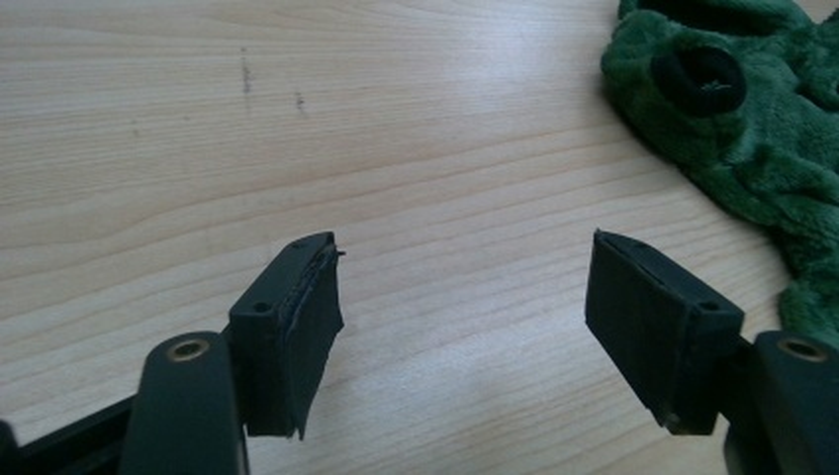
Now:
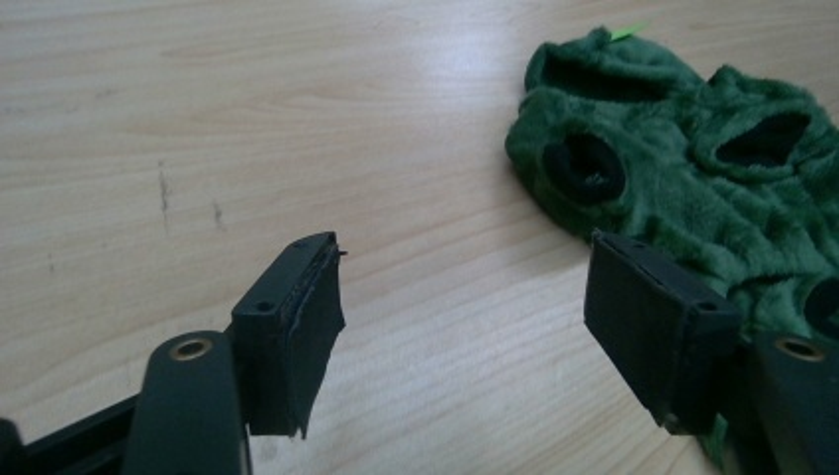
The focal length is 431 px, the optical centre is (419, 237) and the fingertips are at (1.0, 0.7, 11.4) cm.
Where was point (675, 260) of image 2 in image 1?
[789, 187]
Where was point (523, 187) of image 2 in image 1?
[614, 111]
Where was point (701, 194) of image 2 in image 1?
[823, 122]
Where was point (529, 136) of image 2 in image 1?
[629, 53]
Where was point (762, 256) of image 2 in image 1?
out of view
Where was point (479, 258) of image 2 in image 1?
[569, 171]
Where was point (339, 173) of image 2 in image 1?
[423, 77]
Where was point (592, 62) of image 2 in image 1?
out of view
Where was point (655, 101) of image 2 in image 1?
[764, 36]
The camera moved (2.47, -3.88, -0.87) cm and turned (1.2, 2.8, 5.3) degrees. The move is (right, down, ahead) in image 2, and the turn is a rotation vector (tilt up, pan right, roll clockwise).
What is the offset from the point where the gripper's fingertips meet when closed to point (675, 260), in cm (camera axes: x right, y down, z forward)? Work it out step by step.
In image 1: (789, 187)
Lens distortion: small
With the camera's turn undone = (789, 187) rotated by (-1.2, -2.8, -5.3) degrees = (747, 166)
Shift in y = 166 - 260 = -94 px
Pixels from centre = 166 - 237 = -71 px
Depth = (focal length × move down - pixels from centre × move ahead) / shift = (431 × (-3.88) - (-71) × (-0.87)) / (-94) = (-1672.28 - 61.77) / (-94) = -1734.05 / (-94) = 18.4 cm
Right of the camera = (x - centre x) × depth / focal length = (675 - 419) × 18.4 / 431 = 10.9 cm
Down from the camera = (y - centre y) × depth / focal length = (260 - 237) × 18.4 / 431 = 1.0 cm
From the fingertips = (right, down, depth) - fingertips = (10.9, 1.0, 18.4) - (1.0, 0.7, 11.4) = (9.9, 0.3, 7.0) cm
If I closed now, would that point be between the fingertips? no
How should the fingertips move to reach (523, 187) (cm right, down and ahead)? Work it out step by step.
In image 1: (614, 111)
Lens distortion: small
With the camera's turn undone = (614, 111) rotated by (-1.2, -2.8, -5.3) degrees = (576, 107)
Shift in y = 107 - 187 = -80 px
Pixels from centre = 107 - 237 = -130 px
Depth = (focal length × move down - pixels from centre × move ahead) / shift = (431 × (-3.88) - (-130) × (-0.87)) / (-80) = (-1672.28 - 113.1) / (-80) = -1785.38 / (-80) = 22.3 cm
Right of the camera = (x - centre x) × depth / focal length = (523 - 419) × 22.3 / 431 = 5.4 cm
Down from the camera = (y - centre y) × depth / focal length = (187 - 237) × 22.3 / 431 = -2.6 cm
From the fingertips = (right, down, depth) - fingertips = (5.4, -2.6, 22.3) - (1.0, 0.7, 11.4) = (4.4, -3.3, 10.9) cm
If I closed now, would that point be between the fingertips? no
